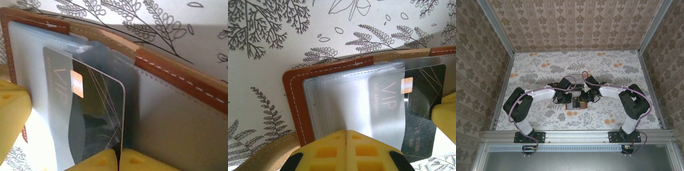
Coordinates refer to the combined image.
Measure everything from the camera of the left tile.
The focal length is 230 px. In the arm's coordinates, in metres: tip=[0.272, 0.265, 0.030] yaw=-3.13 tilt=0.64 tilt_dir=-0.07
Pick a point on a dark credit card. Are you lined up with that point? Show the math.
Dark credit card: at (95, 109)
Where the gripper would land if lowered straight down: (129, 149)
Offset right in the image ≈ -0.015 m
Offset up in the image ≈ 0.016 m
Image right, in the arm's axes = (cos(yaw), sin(yaw)) = (cos(-3.13), sin(-3.13)) = (-1.000, -0.012)
Image up, in the arm's axes = (-sin(yaw), cos(yaw)) = (0.012, -1.000)
Move = offset right * image right + offset up * image up = -0.015 * (-1.000, -0.012) + 0.016 * (0.012, -1.000) = (0.015, -0.016) m
New position = tip + move = (0.272, 0.265) + (0.015, -0.016) = (0.287, 0.249) m
Length of the move = sqrt(0.015^2 + (-0.016)^2) = 0.022 m
Lined up (within 0.02 m)? 0.022 >= 0.02, so no
